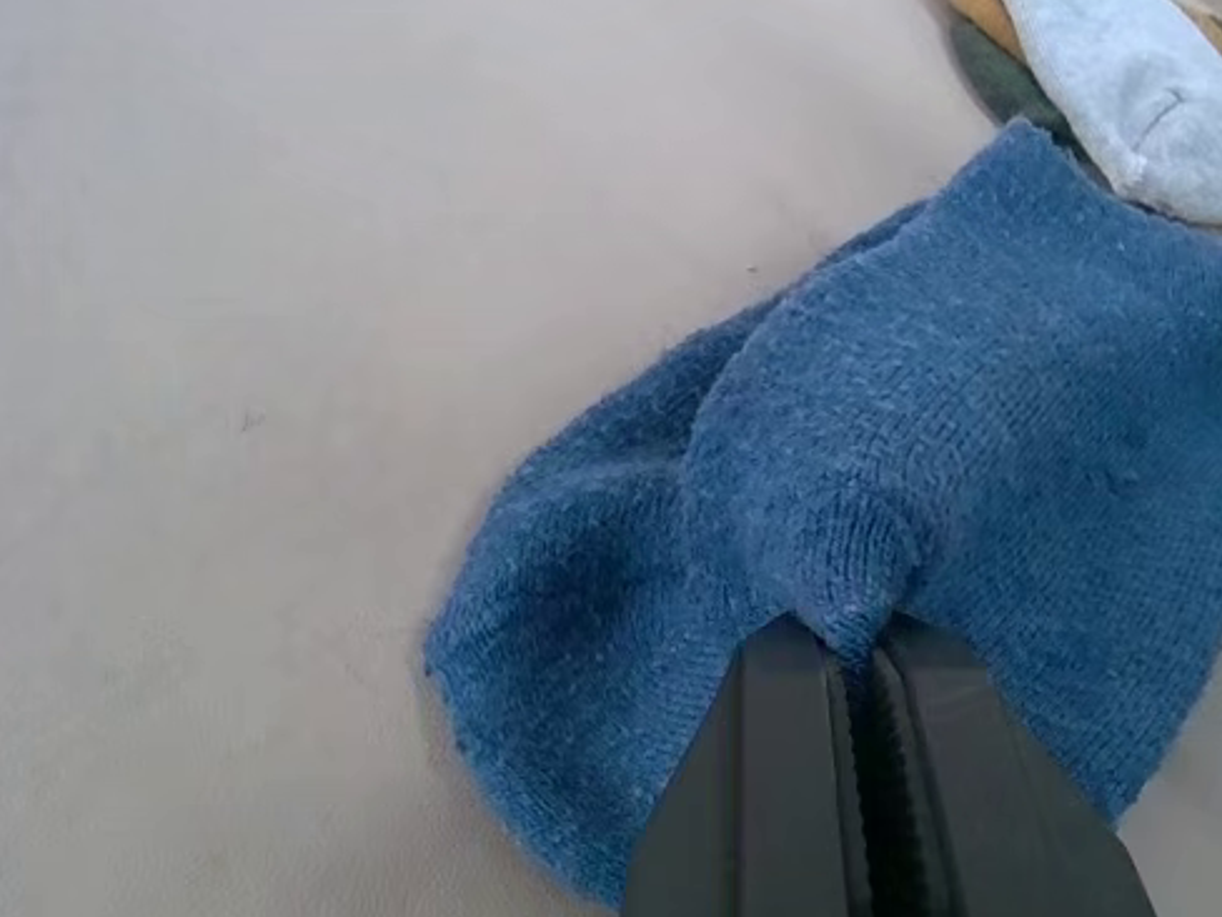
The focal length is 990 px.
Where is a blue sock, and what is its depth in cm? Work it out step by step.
Location: (1032, 427)
Edge pixels: (775, 300), (1117, 816)
Size in pixels = √((1117 − 775)² + (816 − 300)²) = 619 px
Physical size ≈ 7.7 cm
Depth = focal length × physical size ÷ size in pixels = 990 × 7.7 ÷ 619 = 12.3 cm
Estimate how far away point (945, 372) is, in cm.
12.0
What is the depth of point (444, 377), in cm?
15.4
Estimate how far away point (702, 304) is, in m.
0.19
